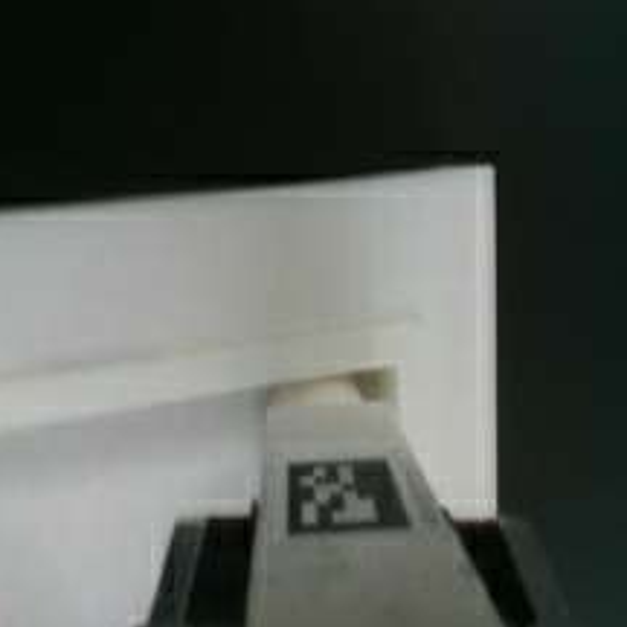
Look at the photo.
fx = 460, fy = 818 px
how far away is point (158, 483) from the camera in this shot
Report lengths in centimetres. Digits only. 14.0
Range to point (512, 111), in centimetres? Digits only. 14.5
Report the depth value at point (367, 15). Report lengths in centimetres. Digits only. 13.6
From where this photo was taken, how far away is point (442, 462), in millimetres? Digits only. 123
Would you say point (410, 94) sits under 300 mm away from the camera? Yes.
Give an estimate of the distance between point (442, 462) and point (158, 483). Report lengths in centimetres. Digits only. 8.4
